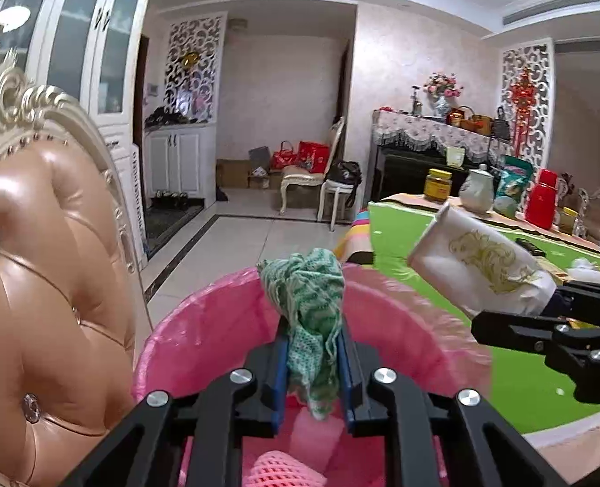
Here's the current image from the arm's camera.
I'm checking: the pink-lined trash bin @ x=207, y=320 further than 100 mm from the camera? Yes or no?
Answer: yes
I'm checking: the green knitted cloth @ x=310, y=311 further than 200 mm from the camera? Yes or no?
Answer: no
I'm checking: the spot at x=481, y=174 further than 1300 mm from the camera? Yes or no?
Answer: no
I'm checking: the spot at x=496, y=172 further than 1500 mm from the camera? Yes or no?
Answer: yes
